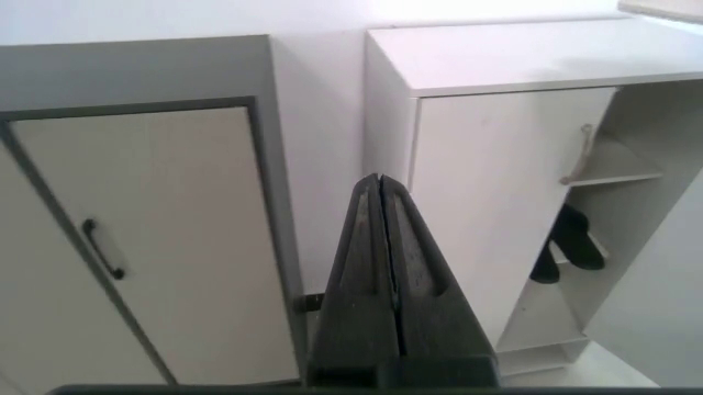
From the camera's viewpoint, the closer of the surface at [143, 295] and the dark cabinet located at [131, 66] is the dark cabinet located at [131, 66].
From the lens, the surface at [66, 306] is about 53.3 centimetres away.
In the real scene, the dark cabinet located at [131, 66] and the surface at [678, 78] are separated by 64.6 centimetres, point to point.
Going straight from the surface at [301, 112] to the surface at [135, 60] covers 27.7 centimetres.
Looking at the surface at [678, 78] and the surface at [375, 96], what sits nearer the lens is the surface at [678, 78].
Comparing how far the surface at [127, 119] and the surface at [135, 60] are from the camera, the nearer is the surface at [127, 119].
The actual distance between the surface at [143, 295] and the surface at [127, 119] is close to 29.1 centimetres.
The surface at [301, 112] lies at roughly 67.3 centimetres from the camera.
